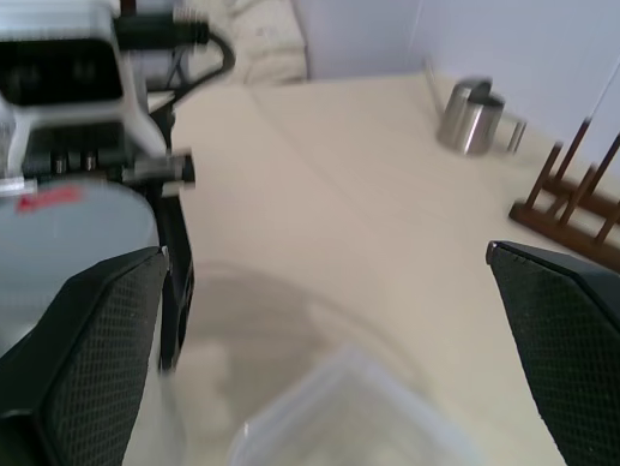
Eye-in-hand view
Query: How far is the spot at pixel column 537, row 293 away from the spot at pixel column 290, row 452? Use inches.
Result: 9.1 in
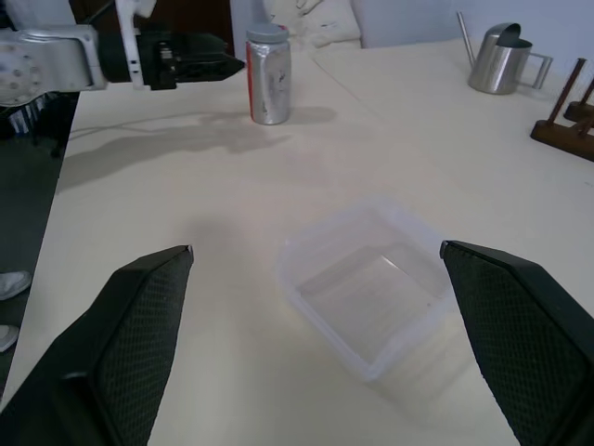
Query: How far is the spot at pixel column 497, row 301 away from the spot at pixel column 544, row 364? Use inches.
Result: 0.6 in
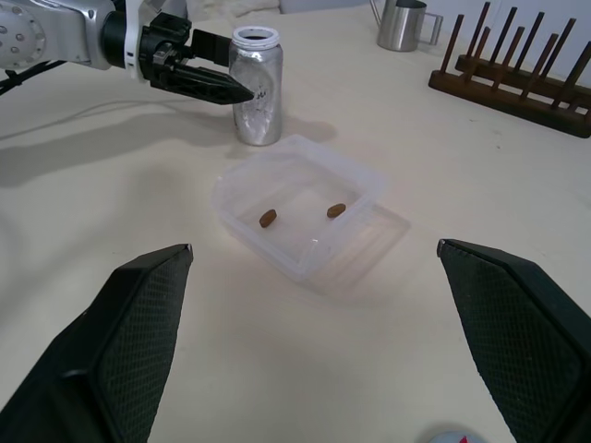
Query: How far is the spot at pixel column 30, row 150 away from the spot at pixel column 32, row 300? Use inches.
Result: 7.5 in
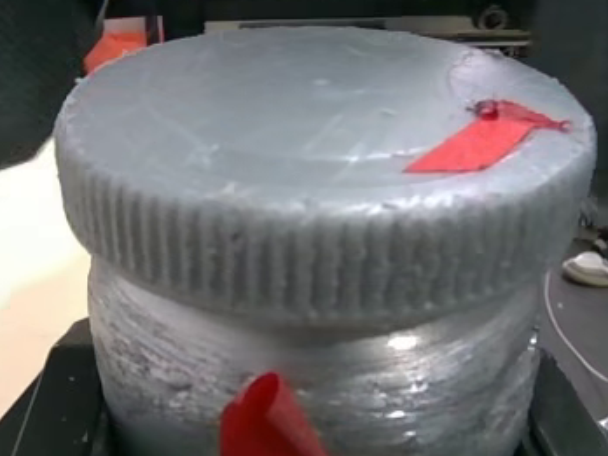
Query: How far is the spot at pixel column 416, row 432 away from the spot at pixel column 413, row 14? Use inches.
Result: 3.4 in
